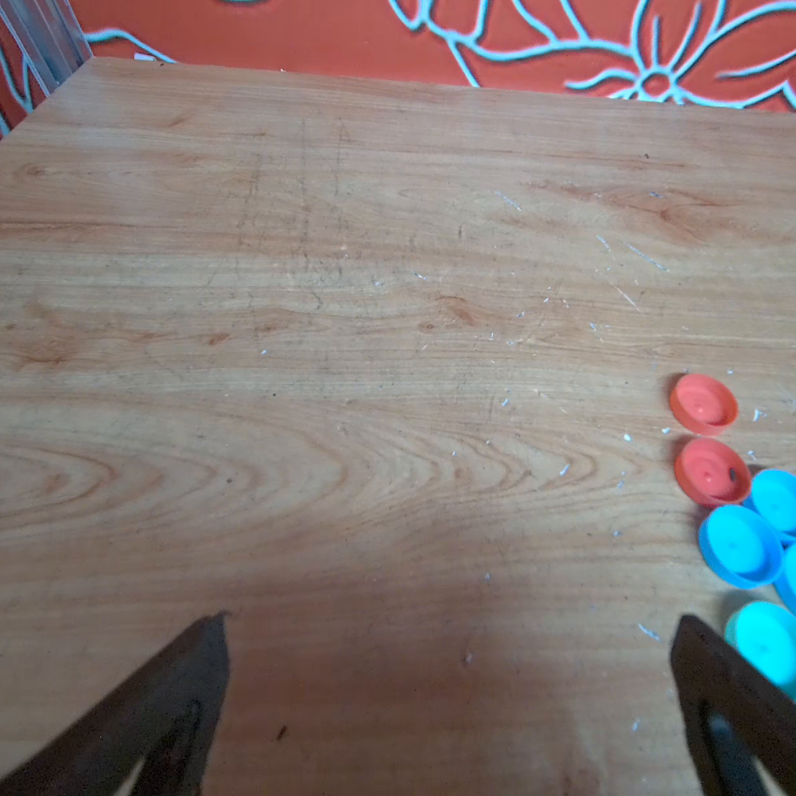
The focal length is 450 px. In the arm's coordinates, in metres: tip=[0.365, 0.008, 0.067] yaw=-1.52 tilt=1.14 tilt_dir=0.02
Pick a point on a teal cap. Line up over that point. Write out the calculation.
Teal cap: at (777, 651)
Where the gripper would land: (435, 675)
Gap right in the picture ~ 0.109 m
Gap up in the picture ~ 0.006 m
Picture right, in the arm's axes = (cos(yaw), sin(yaw)) = (cos(-1.52), sin(-1.52)) = (0.051, -0.999)
Picture up, in the arm's axes = (-sin(yaw), cos(yaw)) = (0.999, 0.051)
Move = gap right * picture right + gap up * picture up = 0.109 * (0.051, -0.999) + 0.006 * (0.999, 0.051) = (0.012, -0.109) m
New position = tip + move = (0.365, 0.008) + (0.012, -0.109) = (0.377, -0.101) m
Distance to move = sqrt(0.012**2 + (-0.109)**2) = 0.110 m
Lined up already (within 0.02 m)? 0.110 >= 0.02, so no
